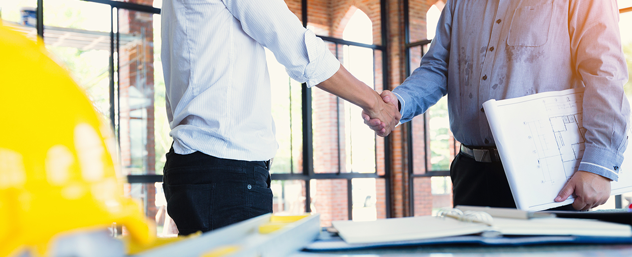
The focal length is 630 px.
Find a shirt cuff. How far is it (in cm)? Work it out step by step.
Pixel: (318, 61)
Endpoints: (311, 30), (320, 83)
Apparent size = sqrt((320 - 311)**2 + (83 - 30)**2) = 54 px
Actual size ~ 14.9 cm
Depth = focal length * actual size / apparent size = 630 * 14.9 / 54 = 173.8 cm
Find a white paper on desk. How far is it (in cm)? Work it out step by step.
Pixel: (404, 228)
Endpoints: (338, 231), (487, 226)
Apparent size = sqrt((487 - 338)**2 + (231 - 226)**2) = 149 px
Actual size ~ 23.7 cm
Depth = focal length * actual size / apparent size = 630 * 23.7 / 149 = 100.2 cm
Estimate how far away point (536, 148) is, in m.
1.506
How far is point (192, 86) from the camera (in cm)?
161.8
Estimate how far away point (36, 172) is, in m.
0.772
